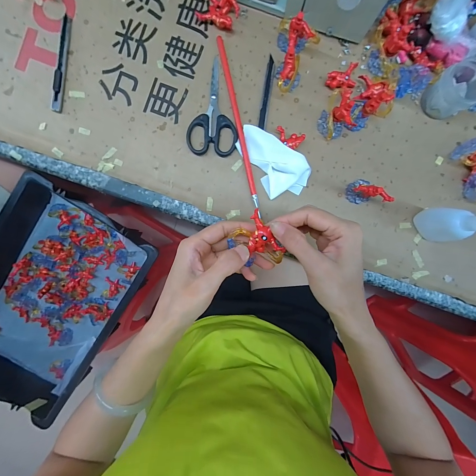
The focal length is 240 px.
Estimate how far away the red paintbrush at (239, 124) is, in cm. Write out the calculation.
Edges: (218, 35), (258, 213)
Real span across the view ≈ 24.2 cm
Span in the image = √((258 − 218)² + (213 − 35)²) = 182 px
Depth = focal length × real span ÷ span in the image = 240 × 24.2 ÷ 182 = 31.9 cm
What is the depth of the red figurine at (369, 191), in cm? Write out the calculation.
Edges: (347, 200), (393, 197)
Real span across the view ≈ 5.8 cm
Span in the image = √((393 − 347)² + (200 − 197)²) = 46 px
Depth = focal length × real span ÷ span in the image = 240 × 5.8 ÷ 46 = 30.3 cm
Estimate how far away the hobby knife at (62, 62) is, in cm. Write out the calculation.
Edges: (66, 13), (54, 111)
Real span across the view ≈ 13.0 cm
Span in the image = √((66 − 54)² + (111 − 13)²) = 99 px
Depth = focal length × real span ÷ span in the image = 240 × 13.0 ÷ 99 = 31.5 cm
